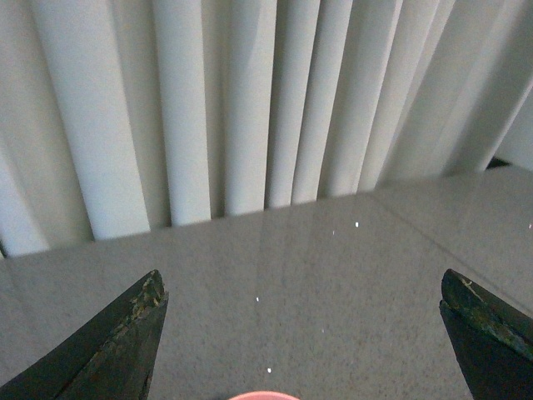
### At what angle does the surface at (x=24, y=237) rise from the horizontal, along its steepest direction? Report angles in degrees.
about 82°

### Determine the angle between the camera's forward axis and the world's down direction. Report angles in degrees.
about 61°

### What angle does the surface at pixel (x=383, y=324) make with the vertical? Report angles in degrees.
about 90°

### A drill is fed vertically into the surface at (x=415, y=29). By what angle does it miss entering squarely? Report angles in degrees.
about 86°

